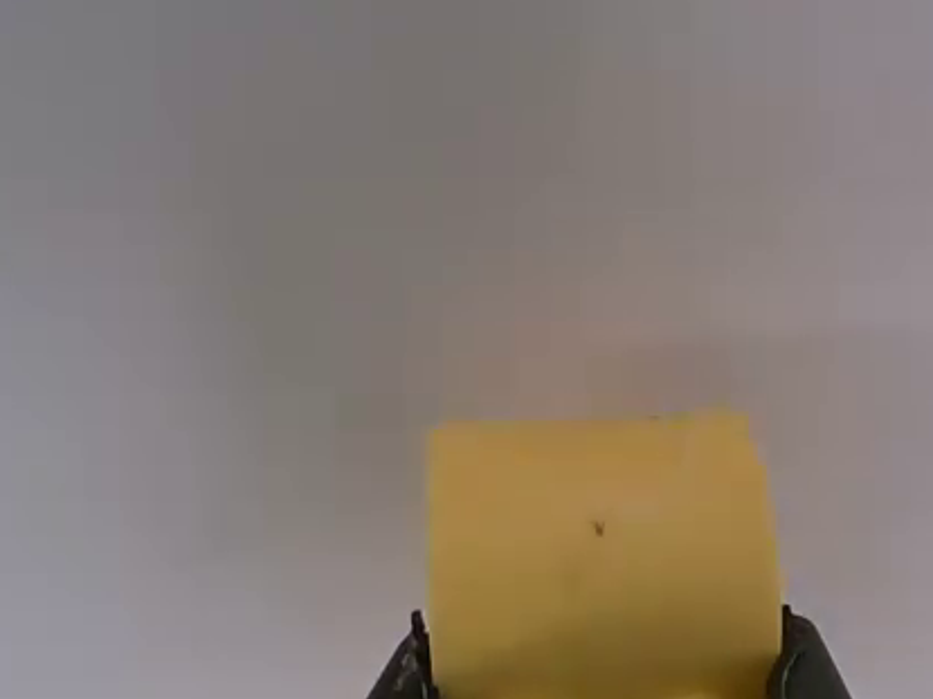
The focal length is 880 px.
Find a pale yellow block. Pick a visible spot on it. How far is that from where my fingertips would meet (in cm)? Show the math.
Where the fingertips would meet: pixel (538, 684), depth ≈ 9.5 cm
Pale yellow block: pixel (608, 576), depth ≈ 8.1 cm
Forward = object depth - fingertip depth = 8.1 - 9.5 = -1.4 cm
Right of the fingertips ≈ 0.6 cm
Down from the fingertips ≈ -1.5 cm
Distance = √(forward² + right² + down²) = √((-1.4)² + 0.6² + (-1.5)²) = 2.1 cm
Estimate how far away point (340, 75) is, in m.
0.093
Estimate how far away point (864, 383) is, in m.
0.116
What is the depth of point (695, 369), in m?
0.112
